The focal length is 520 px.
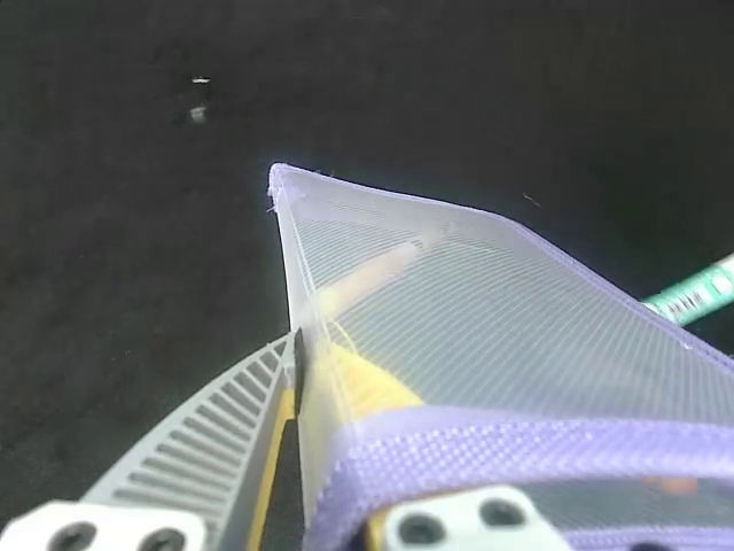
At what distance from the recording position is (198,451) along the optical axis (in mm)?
90

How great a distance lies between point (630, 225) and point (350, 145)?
0.17 m

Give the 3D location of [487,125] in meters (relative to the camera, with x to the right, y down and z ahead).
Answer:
(0.074, -0.079, 0.291)

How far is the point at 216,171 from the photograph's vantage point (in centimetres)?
28.2

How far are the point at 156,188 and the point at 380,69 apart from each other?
0.14 meters

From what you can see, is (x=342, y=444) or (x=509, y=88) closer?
(x=342, y=444)

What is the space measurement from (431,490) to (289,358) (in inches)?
2.04

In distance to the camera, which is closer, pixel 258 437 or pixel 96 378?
pixel 258 437

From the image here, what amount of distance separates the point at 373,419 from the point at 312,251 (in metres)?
0.13

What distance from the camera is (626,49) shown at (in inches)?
11.58

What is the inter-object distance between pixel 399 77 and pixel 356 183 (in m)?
0.06

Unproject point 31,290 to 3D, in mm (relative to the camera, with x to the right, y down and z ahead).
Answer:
(-172, 12, 278)

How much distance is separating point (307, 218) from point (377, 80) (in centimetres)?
9.8

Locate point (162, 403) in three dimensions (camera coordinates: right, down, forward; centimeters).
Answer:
(-10.5, 7.4, 28.5)

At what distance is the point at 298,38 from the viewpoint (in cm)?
28.2

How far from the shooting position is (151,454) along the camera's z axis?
8.8 centimetres

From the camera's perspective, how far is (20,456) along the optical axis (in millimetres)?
282

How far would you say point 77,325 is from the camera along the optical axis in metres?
0.28

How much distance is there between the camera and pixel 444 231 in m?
0.26

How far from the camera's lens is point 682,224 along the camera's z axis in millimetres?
301

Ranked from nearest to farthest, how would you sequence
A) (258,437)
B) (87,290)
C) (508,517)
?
(508,517), (258,437), (87,290)

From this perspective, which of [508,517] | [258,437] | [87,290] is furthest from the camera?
[87,290]

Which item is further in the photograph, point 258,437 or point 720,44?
point 720,44
